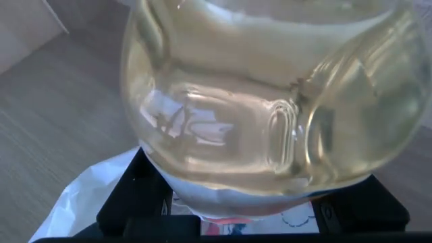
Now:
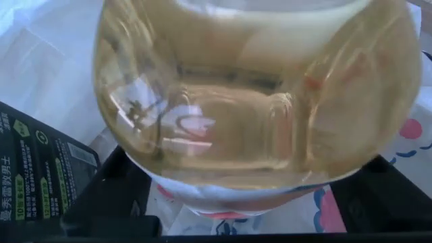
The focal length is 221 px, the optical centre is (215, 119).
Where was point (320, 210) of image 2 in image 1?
out of view
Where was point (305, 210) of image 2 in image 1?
out of view
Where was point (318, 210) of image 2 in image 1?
out of view
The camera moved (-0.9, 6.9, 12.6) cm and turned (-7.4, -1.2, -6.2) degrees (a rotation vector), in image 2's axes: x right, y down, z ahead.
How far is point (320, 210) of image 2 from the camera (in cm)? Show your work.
Match in image 1: out of view, so can't triangulate
Estimated depth ≈ 13.8 cm
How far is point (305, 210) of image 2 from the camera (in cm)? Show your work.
Match in image 1: out of view, so can't triangulate
Estimated depth ≈ 14.1 cm
